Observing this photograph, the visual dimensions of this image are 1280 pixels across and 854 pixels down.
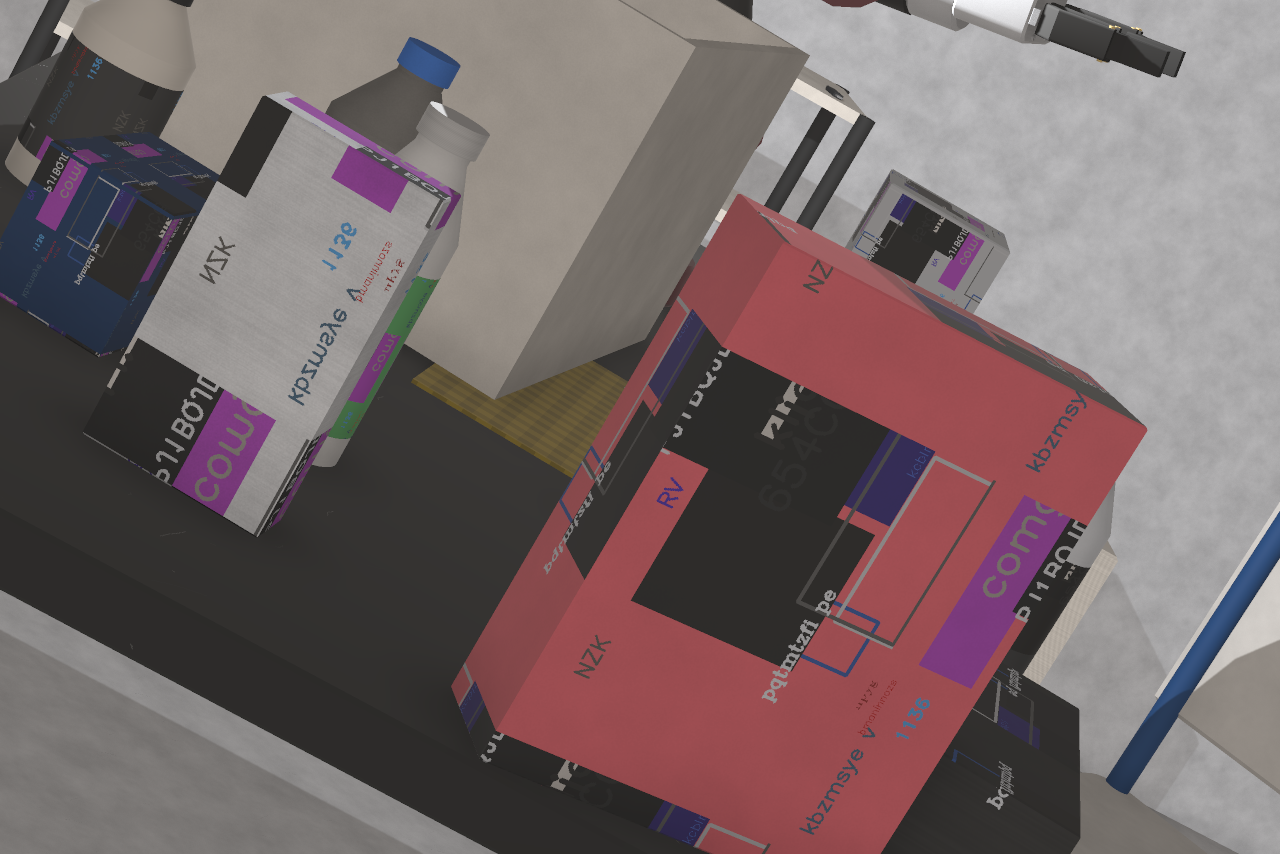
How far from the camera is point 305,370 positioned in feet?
3.646

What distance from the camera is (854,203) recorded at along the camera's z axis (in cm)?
461.6

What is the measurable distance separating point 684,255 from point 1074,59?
2855 mm

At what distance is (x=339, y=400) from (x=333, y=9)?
451 millimetres

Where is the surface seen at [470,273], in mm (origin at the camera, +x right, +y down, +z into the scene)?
(-92, -83, 1520)

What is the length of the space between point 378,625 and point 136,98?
0.418 m

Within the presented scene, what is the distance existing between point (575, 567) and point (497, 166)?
52.0 centimetres

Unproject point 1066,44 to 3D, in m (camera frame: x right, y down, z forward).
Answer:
(0.309, -0.277, 2.032)

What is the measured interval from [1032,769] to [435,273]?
0.339m

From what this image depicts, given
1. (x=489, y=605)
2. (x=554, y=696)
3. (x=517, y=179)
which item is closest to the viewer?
(x=554, y=696)

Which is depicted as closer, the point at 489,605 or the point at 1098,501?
the point at 1098,501

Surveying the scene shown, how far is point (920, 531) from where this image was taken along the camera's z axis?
1043 mm

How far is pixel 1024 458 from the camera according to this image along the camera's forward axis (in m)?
1.042

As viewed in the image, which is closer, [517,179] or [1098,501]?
[1098,501]

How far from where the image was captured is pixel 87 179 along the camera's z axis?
1.218 m

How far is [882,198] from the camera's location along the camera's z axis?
1.463 meters

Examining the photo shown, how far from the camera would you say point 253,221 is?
1.104 m

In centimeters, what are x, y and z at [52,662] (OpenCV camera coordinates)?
(-63.7, 25.5, 304.0)

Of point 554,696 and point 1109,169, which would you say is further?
point 1109,169

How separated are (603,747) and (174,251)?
1.115ft

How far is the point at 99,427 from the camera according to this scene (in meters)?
1.127

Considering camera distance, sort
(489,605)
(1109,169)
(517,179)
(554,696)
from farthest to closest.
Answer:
(1109,169)
(517,179)
(489,605)
(554,696)

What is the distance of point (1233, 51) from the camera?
15.052ft
